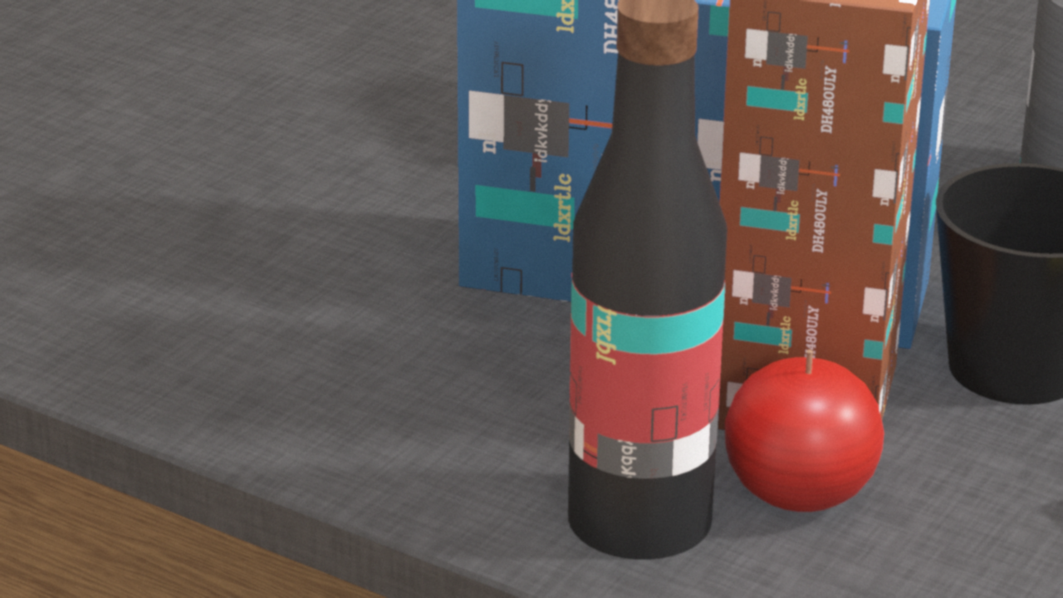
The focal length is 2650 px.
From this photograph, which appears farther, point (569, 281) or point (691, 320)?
point (569, 281)

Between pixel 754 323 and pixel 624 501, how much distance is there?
0.111m

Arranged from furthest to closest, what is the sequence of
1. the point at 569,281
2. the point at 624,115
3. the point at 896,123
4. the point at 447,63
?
the point at 447,63, the point at 569,281, the point at 896,123, the point at 624,115

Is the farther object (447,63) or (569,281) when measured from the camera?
(447,63)

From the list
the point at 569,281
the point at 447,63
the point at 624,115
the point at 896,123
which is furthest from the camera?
the point at 447,63

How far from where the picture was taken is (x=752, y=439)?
1.075 m

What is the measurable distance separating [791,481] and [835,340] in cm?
7.6

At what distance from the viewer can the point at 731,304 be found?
1121mm

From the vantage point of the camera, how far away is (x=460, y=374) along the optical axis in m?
1.193

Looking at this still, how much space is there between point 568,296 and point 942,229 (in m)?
0.189

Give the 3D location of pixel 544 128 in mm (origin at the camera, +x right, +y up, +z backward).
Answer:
(6, 78, -1205)

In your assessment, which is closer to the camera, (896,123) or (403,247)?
(896,123)

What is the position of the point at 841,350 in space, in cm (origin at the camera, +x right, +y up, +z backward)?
(13.1, -2.2, -111.9)

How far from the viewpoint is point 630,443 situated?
3.425ft

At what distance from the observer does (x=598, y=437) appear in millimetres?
1050

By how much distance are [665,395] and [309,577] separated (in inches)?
49.94

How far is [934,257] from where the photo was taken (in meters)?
1.289

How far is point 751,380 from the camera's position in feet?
3.579

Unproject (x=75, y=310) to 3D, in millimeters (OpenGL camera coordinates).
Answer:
(-214, -5, -1239)

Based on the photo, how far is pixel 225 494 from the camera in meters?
1.123

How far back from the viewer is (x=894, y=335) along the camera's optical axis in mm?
1169

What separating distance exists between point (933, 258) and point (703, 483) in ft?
0.885

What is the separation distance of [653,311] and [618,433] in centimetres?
5.8
